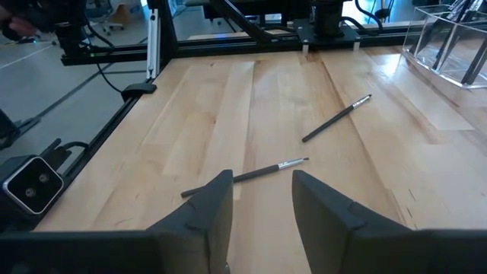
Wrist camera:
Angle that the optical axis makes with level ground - 38°
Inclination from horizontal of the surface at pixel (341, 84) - 0°
